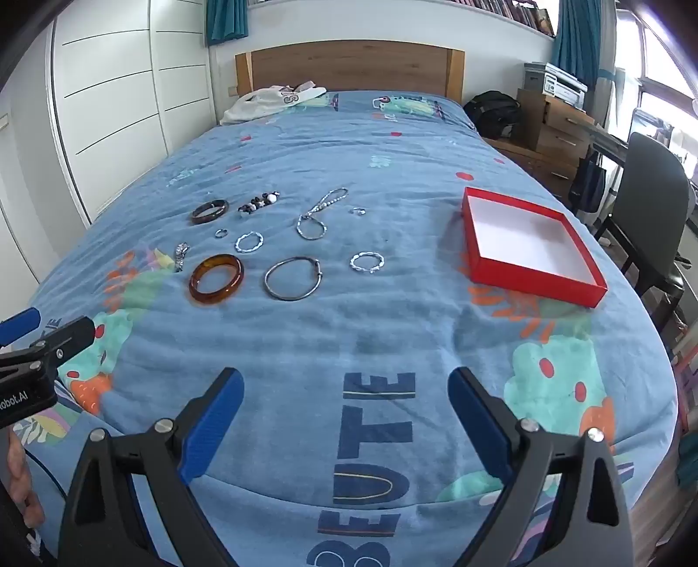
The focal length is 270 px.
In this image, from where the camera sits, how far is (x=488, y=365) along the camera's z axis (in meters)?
0.216

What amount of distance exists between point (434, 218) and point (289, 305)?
0.253m

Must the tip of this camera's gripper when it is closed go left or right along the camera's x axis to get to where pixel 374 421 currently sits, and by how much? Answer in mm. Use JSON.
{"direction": "right", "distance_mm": 22}

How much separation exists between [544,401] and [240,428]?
26.7 centimetres

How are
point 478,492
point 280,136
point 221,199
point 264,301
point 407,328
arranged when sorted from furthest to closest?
point 280,136
point 221,199
point 264,301
point 407,328
point 478,492

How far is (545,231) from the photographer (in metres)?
0.356

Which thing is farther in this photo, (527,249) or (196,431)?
(527,249)

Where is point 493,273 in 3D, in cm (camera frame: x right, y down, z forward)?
(16.7, -2.3, 26.9)

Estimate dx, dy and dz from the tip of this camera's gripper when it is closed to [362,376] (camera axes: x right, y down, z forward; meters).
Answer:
(0.014, 0.033, 0.088)

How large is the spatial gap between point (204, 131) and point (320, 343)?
2.011 m

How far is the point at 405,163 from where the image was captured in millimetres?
561

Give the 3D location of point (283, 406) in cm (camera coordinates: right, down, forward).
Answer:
(-5.0, 9.1, 19.9)

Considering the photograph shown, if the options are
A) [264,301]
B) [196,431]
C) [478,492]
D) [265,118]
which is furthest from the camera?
[265,118]

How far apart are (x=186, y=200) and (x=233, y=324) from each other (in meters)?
0.370

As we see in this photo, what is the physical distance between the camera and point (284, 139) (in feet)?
2.411

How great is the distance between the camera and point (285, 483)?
15.9cm

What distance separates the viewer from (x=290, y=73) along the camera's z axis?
4.309 feet

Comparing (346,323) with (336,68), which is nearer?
(346,323)

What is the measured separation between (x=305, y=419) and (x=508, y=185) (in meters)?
0.633

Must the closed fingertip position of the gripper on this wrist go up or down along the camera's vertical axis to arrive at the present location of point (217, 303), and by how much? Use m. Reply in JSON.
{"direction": "up", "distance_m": 0.025}

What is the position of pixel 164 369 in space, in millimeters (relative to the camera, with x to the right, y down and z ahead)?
(-182, 76, 216)

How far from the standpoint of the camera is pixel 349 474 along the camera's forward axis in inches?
6.49

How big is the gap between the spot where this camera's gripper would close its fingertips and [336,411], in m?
0.089

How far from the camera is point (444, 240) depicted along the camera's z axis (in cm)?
33.7

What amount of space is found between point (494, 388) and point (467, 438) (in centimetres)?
5.4

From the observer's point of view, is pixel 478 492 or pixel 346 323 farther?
pixel 346 323

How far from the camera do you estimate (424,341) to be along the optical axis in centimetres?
23.7
